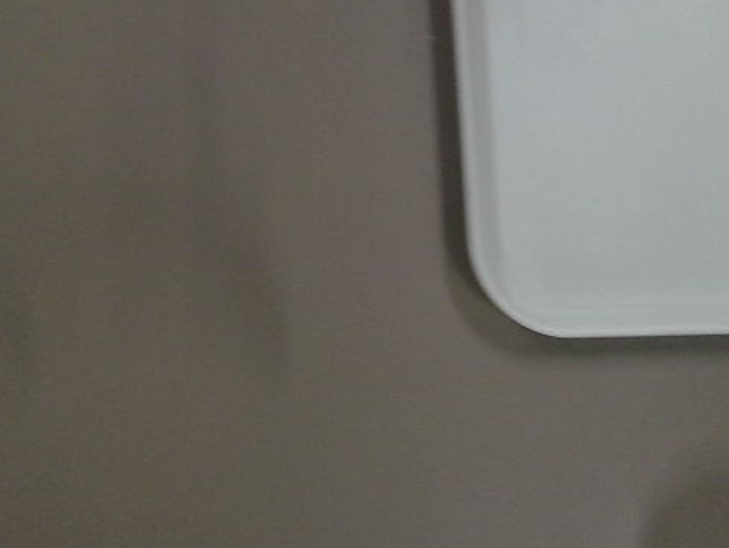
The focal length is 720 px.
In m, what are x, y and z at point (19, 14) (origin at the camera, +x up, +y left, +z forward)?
(0.098, 0.130, 0.272)

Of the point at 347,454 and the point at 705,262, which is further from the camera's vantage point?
the point at 705,262

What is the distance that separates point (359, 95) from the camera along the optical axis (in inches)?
11.22

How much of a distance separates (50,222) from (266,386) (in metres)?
0.100

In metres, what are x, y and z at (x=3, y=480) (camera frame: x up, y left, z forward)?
(-0.074, 0.129, 0.258)

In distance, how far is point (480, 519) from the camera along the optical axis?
0.278m

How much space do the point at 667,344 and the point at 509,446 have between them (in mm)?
78

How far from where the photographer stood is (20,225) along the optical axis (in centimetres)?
26.5

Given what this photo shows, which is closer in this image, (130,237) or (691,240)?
(130,237)

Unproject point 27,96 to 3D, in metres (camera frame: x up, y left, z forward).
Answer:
(0.066, 0.126, 0.269)

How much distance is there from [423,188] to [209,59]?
9.6 centimetres

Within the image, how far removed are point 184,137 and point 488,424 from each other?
0.161 metres

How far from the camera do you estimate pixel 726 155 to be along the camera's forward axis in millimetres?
304

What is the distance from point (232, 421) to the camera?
269mm

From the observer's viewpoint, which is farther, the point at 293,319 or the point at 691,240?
the point at 691,240

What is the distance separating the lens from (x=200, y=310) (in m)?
0.270

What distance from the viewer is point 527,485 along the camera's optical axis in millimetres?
281

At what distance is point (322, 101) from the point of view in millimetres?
283

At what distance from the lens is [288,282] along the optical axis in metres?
0.275

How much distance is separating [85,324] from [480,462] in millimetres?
158

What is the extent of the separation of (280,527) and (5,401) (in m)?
0.110
